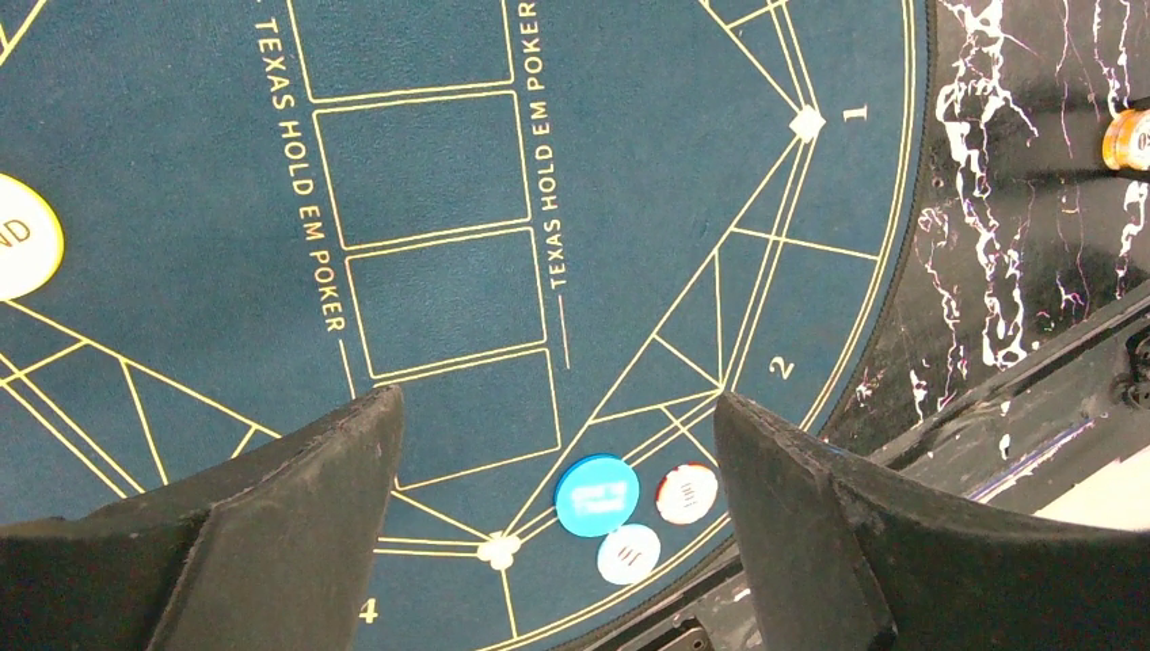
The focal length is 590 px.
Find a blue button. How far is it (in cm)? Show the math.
Pixel: (597, 491)
Edge pixels: (555, 495), (638, 495)
Size in pixels = 638 - 555 = 83 px
Real size ≈ 5.0 cm
Distance from the camera = focal length × real size / size in pixels = 590 × 5.0 / 83 = 35.5 cm
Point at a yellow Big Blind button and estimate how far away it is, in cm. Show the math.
Pixel: (30, 224)
Edge pixels: (31, 189), (31, 290)
Size in pixels = 290 - 189 = 101 px
Real size ≈ 4.0 cm
Distance from the camera = focal length × real size / size in pixels = 590 × 4.0 / 101 = 23.4 cm
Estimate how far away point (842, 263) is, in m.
0.352
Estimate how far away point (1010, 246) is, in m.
0.398
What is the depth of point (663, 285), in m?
0.319
